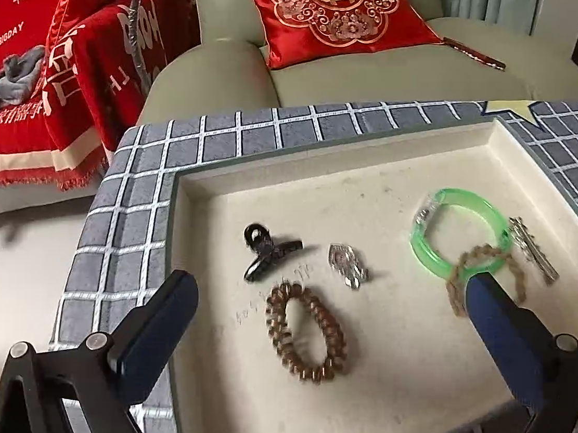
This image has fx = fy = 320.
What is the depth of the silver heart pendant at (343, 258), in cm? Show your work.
True size ≈ 3.4 cm
Edges: (331, 243), (363, 283)
Apparent size = sqrt((363 - 331)^2 + (283 - 243)^2) = 51 px
Depth = focal length * true size / apparent size = 320 * 3.4 / 51 = 21.3 cm
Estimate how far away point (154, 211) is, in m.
0.244
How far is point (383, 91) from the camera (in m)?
0.547
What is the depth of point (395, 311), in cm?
18.3
